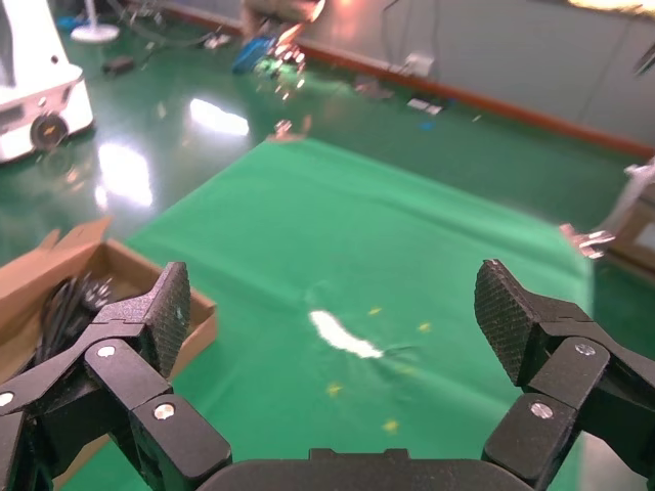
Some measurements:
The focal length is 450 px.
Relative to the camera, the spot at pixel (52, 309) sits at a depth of forty-seven centimetres.
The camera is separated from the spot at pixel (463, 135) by two hundred sixty-five centimetres.
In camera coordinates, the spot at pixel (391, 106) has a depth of two hundred eighty-four centimetres.
